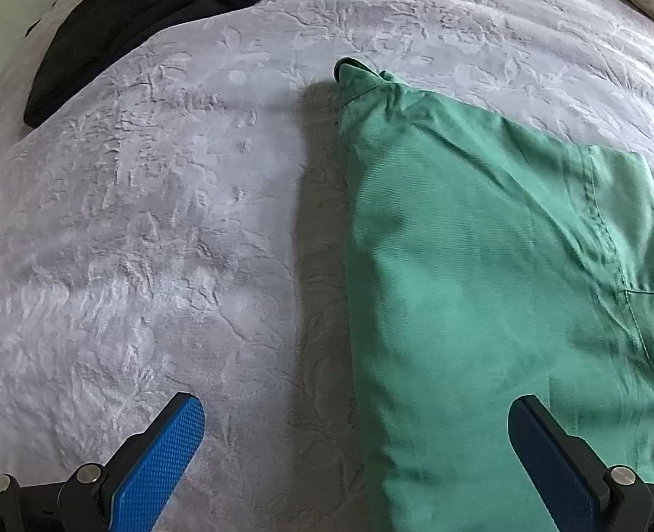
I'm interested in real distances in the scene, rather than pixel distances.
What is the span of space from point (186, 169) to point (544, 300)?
0.35m

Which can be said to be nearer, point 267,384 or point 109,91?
point 267,384

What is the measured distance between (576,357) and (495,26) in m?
0.39

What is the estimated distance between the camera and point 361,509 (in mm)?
239

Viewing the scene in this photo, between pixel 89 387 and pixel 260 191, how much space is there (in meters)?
0.26

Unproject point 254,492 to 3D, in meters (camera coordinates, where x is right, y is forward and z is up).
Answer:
(-0.062, 0.255, -0.183)

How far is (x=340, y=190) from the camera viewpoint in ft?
1.09

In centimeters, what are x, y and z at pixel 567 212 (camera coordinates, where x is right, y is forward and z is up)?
(18.5, 23.9, 4.5)

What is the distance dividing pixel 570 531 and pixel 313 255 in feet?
0.91

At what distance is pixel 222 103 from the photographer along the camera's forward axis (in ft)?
1.23

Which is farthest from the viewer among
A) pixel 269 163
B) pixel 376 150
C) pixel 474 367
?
pixel 269 163

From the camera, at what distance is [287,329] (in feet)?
0.97

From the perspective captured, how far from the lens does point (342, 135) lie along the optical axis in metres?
0.31

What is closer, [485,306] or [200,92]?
[485,306]

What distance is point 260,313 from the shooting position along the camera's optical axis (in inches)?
11.93

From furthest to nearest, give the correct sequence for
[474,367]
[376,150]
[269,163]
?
[269,163] → [376,150] → [474,367]

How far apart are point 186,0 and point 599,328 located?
1.943 ft

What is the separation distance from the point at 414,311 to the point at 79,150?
0.46 m

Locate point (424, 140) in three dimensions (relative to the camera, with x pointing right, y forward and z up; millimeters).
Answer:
(75, 268, 99)

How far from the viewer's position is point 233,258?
0.32 meters

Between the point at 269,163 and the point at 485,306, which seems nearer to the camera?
the point at 485,306

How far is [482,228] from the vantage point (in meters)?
0.24

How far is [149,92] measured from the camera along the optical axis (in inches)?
15.35
